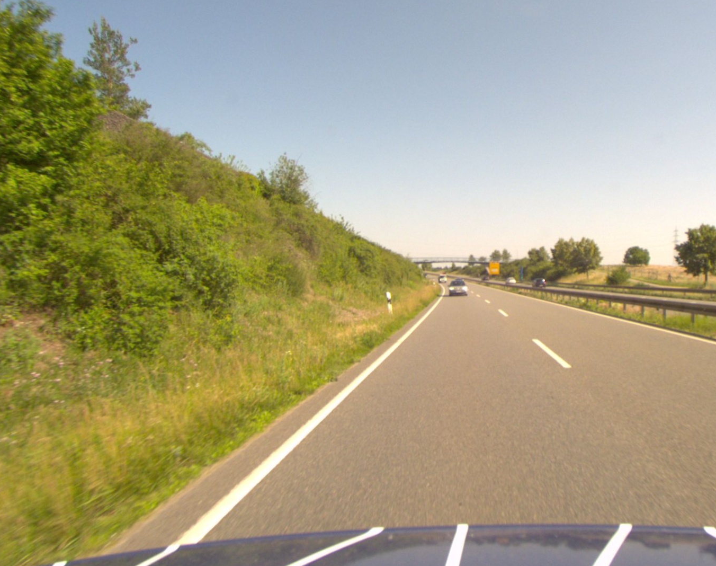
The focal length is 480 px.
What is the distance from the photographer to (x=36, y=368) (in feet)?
25.2

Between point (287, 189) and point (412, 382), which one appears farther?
point (287, 189)

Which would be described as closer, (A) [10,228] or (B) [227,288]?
(A) [10,228]

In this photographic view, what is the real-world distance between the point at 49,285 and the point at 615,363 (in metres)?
9.92

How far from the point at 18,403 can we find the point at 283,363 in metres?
3.46

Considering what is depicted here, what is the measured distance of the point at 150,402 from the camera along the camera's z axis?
24.8ft

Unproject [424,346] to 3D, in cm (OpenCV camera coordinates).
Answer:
(183, 163, 1219)

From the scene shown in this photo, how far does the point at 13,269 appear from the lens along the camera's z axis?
8492mm

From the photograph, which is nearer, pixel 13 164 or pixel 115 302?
pixel 13 164

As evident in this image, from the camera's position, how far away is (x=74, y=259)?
28.5ft

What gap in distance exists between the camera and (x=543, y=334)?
13.3 metres

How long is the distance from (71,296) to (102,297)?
4.94 ft

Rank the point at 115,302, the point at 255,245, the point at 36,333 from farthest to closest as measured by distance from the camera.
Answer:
the point at 255,245 → the point at 115,302 → the point at 36,333

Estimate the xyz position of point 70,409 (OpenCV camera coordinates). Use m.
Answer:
(-3.46, 1.61, 7.07)

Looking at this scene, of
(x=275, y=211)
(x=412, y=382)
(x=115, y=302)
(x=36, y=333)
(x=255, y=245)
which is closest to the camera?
(x=412, y=382)

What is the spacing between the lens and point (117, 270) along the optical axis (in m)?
8.96

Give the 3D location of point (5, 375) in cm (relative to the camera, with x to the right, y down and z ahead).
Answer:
(-418, 115, 711)

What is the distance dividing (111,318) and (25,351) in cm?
285

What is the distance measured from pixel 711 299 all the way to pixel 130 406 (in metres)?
35.4

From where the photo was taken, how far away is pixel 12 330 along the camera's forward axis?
8.15 meters

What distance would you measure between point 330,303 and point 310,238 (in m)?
6.89

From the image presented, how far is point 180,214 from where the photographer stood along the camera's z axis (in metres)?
12.6

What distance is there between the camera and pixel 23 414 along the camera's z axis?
20.7ft
